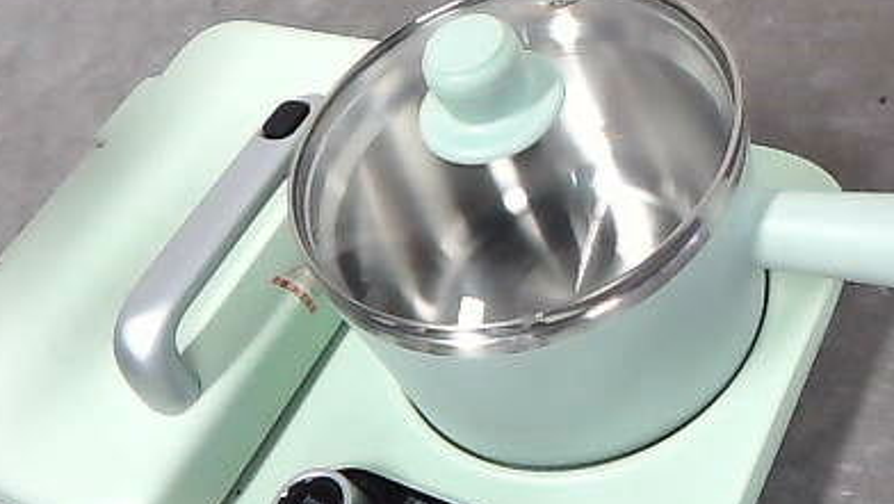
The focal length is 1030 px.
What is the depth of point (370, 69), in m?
0.38
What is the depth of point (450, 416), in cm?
36.0
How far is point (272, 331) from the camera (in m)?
0.41
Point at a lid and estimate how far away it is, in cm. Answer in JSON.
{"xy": [523, 160], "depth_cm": 32.6}
